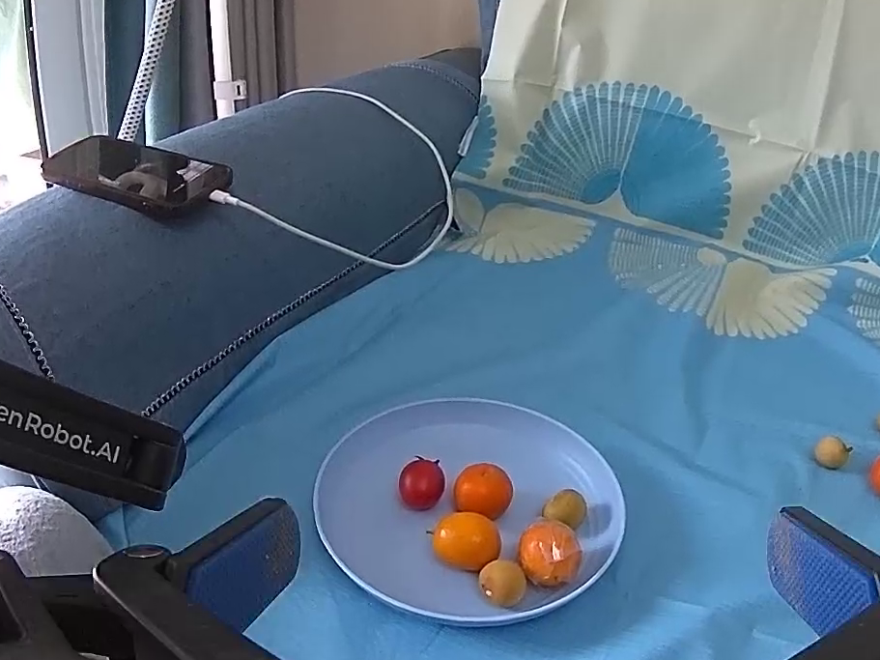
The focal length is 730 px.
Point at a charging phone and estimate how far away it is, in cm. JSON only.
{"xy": [153, 181], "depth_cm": 47.5}
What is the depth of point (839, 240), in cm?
74.1
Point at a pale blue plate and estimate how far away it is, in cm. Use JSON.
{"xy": [373, 534], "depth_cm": 43.2}
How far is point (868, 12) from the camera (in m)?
0.661
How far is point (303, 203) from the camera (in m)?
0.590
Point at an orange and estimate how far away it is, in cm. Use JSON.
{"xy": [464, 538], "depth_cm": 40.9}
